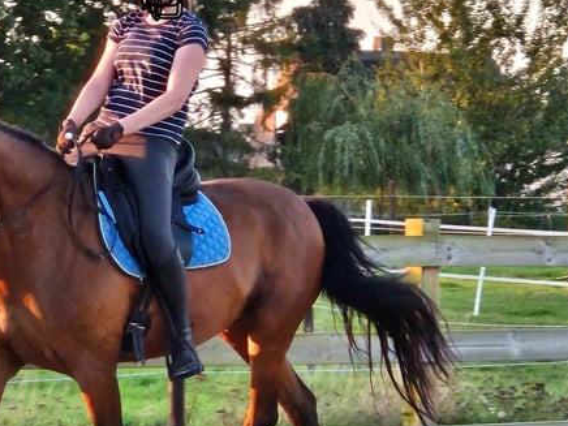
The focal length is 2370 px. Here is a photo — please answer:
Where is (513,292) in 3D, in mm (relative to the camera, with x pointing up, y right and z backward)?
(-1150, 3323, -34370)

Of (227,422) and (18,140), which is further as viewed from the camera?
(227,422)

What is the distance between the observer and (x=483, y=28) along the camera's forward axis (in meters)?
56.9

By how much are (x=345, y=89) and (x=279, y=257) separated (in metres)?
50.7

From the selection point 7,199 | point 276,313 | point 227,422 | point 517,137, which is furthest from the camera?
point 517,137

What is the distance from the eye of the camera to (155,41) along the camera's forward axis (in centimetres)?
1018

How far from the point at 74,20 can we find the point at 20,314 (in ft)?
183

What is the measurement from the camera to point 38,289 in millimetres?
9427

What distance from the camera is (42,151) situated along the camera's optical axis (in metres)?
9.89

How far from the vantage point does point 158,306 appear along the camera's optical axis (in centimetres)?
1009

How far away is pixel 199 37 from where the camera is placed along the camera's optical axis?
10127 mm

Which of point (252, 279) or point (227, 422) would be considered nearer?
point (252, 279)

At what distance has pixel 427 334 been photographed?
38.3ft

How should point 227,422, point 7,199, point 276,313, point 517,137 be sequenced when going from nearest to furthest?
1. point 7,199
2. point 276,313
3. point 227,422
4. point 517,137

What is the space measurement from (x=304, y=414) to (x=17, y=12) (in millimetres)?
53567

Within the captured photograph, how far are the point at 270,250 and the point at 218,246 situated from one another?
62cm

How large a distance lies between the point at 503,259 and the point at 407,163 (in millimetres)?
40081

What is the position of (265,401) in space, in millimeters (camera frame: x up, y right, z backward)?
(-904, -90, -11328)

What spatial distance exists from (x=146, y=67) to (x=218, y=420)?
5182 millimetres

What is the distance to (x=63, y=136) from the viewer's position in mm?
9947

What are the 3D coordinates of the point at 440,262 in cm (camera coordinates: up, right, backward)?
(-27, 85, -1282)

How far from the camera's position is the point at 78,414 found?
15580mm

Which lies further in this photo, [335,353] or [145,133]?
[335,353]
